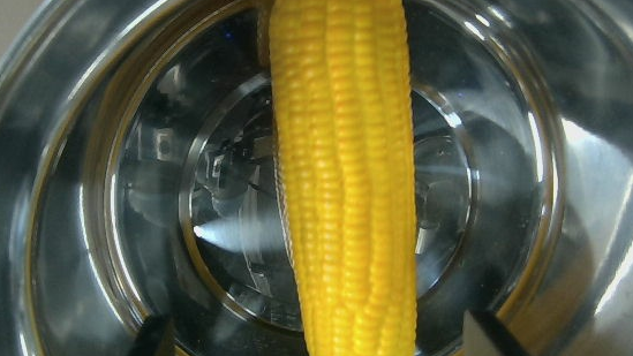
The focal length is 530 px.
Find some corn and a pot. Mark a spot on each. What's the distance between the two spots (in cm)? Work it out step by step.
Corn: at (338, 51), depth ~ 16.9 cm
Pot: at (111, 205), depth ~ 20.2 cm
Offset in the image plane ~ 9.8 cm
Depth offset = 20.2 - 16.9 = 3.3 cm
Straight-line distance = sqrt(offset in the image plane**2 + depth offset**2) = sqrt(9.8**2 + 3.3**2) = 10.3 cm
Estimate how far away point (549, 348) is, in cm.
21.2
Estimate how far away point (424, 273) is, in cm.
24.6
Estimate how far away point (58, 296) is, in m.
0.17
